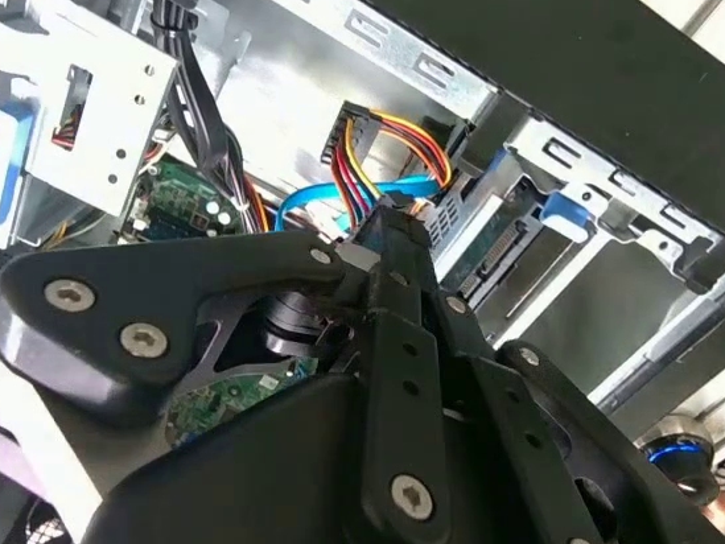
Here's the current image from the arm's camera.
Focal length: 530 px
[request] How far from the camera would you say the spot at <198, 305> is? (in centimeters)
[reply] 8.4 centimeters
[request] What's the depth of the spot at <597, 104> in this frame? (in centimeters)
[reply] 14.6 centimeters
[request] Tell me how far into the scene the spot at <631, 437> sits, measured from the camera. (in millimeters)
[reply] 211 millimeters
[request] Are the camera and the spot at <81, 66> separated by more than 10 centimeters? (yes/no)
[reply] Yes
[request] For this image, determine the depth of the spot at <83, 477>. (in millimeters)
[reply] 61 millimeters
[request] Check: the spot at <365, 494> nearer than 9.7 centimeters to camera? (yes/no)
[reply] Yes
